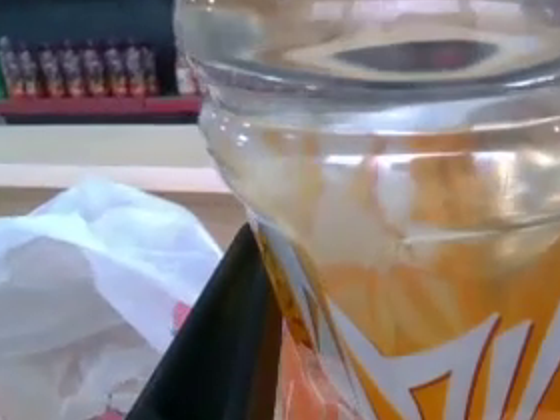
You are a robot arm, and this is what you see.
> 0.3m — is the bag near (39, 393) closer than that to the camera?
No
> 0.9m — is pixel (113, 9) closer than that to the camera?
No
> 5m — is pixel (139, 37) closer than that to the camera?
Yes
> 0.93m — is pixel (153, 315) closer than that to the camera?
Yes
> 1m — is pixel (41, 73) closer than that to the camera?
No
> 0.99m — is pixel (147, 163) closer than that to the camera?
Yes
